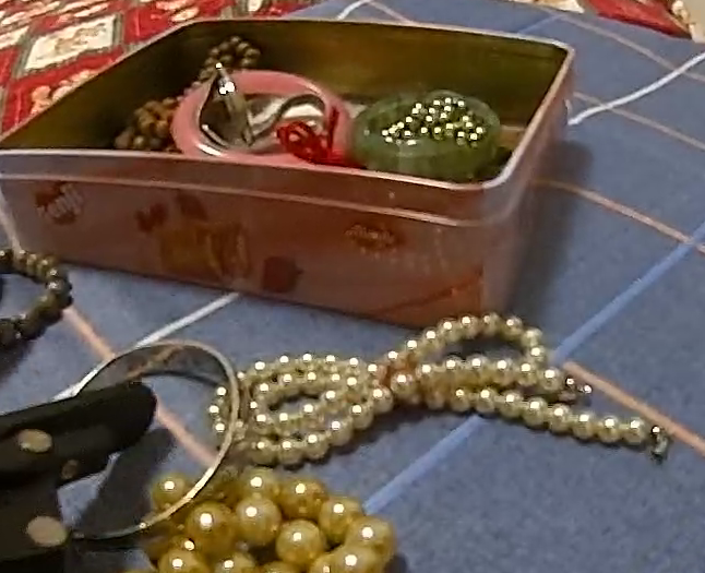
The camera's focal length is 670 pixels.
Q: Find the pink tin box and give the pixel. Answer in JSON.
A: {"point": [272, 234]}
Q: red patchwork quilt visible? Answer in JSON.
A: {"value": true}
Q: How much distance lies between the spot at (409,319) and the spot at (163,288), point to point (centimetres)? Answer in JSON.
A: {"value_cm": 8.7}
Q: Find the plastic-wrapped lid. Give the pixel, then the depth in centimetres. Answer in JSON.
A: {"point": null, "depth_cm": null}
